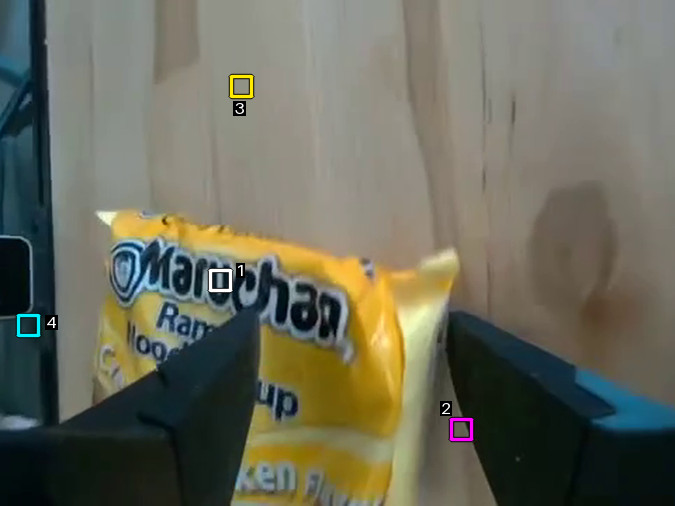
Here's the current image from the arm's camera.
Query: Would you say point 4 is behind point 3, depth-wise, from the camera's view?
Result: yep
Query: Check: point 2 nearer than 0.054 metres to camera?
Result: nope
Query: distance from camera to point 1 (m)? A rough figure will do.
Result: 0.12
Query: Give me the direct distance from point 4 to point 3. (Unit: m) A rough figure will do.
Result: 0.19
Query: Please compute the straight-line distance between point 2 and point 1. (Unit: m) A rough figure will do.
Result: 0.07
